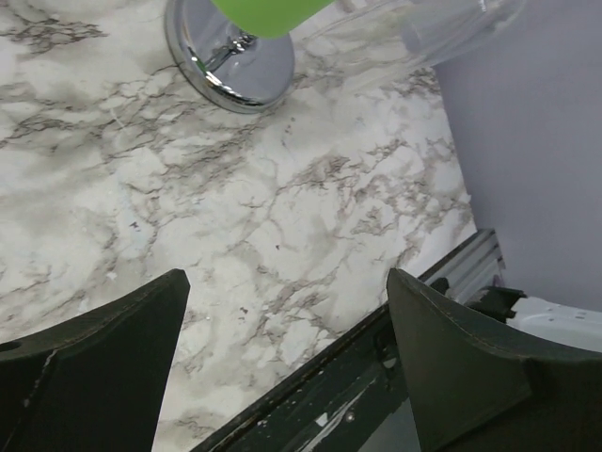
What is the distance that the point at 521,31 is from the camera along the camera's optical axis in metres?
0.59

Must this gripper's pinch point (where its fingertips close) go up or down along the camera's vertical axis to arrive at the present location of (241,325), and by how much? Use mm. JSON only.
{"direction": "down", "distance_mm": 78}

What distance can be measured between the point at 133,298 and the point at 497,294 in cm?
47.6

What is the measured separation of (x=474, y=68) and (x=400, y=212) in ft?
1.07

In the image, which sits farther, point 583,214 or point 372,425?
point 583,214

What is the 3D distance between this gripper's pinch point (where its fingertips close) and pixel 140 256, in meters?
0.22

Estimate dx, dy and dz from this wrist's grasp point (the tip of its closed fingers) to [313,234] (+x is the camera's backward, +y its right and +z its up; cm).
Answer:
(-30.2, 1.8, 1.4)

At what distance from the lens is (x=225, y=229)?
1.237ft

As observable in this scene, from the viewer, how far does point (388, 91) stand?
57.5 centimetres

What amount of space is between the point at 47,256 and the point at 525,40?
0.72 m

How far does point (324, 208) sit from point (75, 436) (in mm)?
403

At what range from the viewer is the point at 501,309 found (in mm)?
437

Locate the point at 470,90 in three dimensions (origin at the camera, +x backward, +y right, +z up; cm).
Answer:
(-67.9, 31.0, 25.9)

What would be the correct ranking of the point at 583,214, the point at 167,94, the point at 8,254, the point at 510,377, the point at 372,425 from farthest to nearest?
1. the point at 583,214
2. the point at 372,425
3. the point at 167,94
4. the point at 8,254
5. the point at 510,377

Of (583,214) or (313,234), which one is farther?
(583,214)

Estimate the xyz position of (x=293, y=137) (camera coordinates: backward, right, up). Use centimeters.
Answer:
(-44.5, -1.2, 11.3)

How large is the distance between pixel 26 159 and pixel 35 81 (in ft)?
0.21

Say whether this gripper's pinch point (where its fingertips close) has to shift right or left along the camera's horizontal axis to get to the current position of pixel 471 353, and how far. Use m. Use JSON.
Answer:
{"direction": "right", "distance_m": 0.042}

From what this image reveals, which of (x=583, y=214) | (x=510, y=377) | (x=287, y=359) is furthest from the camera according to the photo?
(x=583, y=214)

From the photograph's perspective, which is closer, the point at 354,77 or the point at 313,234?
the point at 313,234

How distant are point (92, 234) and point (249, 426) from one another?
242 millimetres

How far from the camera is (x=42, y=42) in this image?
11.42 inches

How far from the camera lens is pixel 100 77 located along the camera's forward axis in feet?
1.03

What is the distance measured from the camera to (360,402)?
0.47 metres

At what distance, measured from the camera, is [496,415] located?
0.07 meters

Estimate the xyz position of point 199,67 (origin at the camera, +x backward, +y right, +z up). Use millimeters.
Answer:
(-355, -101, 158)

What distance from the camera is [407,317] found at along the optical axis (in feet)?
0.40
